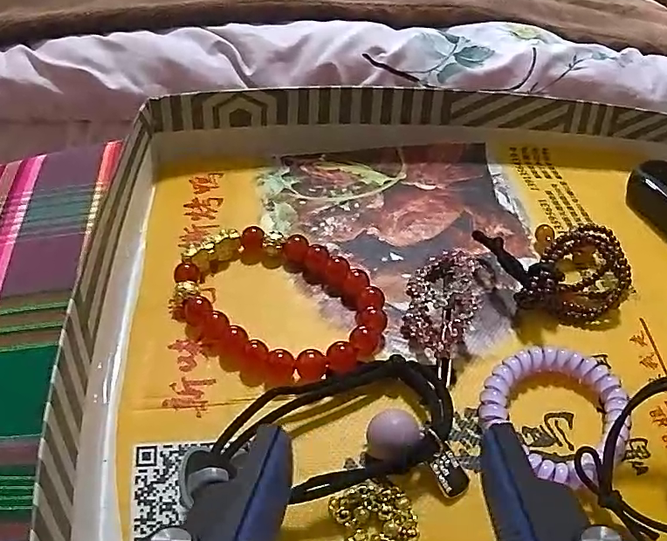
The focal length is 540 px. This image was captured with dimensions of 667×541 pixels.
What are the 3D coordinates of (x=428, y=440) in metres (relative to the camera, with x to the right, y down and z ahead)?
(0.026, 0.047, 0.142)

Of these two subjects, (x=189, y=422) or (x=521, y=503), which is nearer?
(x=521, y=503)

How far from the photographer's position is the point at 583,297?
0.633 feet

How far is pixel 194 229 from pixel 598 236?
169 millimetres

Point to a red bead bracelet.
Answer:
(301, 298)

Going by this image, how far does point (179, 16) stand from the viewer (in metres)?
0.516

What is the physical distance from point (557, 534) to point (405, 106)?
21.9cm

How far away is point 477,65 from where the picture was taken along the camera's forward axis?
51.3 centimetres

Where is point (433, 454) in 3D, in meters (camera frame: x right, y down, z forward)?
(0.027, 0.051, 0.142)

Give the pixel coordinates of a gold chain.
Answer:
[371,538]

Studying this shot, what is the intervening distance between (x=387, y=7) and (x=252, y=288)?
0.494 meters

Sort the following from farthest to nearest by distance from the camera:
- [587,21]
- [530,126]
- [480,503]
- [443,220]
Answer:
[587,21]
[530,126]
[443,220]
[480,503]

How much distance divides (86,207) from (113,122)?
307 millimetres

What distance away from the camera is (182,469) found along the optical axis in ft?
0.454

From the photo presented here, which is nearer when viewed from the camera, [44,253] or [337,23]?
[44,253]

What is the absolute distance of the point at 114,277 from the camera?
18.5 centimetres

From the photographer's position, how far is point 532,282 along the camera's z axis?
184mm

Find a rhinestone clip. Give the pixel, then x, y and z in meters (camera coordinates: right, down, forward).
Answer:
(441, 298), at (0.039, 0.010, 0.194)

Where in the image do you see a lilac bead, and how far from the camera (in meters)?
(395, 434), 0.142 meters

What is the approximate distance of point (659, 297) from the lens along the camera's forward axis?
201 millimetres

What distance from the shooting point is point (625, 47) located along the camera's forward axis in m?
0.618

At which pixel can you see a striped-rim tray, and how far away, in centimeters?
[310,111], 25.1 centimeters
